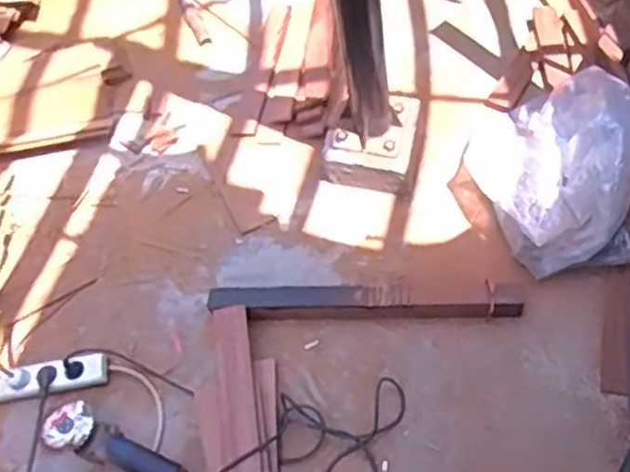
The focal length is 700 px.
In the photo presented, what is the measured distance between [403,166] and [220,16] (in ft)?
2.488

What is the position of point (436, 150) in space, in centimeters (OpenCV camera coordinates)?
(28.8, -20.0, 163.3)

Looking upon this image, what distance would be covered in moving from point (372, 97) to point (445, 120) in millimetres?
284

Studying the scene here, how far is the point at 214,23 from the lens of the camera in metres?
1.950

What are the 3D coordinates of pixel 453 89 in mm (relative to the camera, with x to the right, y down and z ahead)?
(348, -367, 1734)

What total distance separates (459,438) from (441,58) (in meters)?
0.984

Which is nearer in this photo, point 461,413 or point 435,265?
point 461,413

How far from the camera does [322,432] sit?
133.3 cm

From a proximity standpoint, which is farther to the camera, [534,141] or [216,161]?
[216,161]

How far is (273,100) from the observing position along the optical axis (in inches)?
69.21

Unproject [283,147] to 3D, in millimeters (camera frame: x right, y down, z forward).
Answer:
(-67, -207, 1702)

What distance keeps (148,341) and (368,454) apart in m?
0.513

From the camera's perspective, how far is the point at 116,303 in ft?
5.140

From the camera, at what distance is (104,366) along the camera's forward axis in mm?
1454

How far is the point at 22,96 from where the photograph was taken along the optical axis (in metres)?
1.804

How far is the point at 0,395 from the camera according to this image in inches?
56.94

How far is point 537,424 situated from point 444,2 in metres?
1.139

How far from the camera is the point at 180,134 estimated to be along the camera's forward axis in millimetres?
1766

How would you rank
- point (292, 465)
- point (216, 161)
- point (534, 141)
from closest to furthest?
point (292, 465)
point (534, 141)
point (216, 161)

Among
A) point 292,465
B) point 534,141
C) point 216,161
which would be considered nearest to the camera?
point 292,465

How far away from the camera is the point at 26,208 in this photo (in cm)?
169.5

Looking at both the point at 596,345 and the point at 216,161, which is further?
the point at 216,161

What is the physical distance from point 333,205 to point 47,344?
25.64 inches
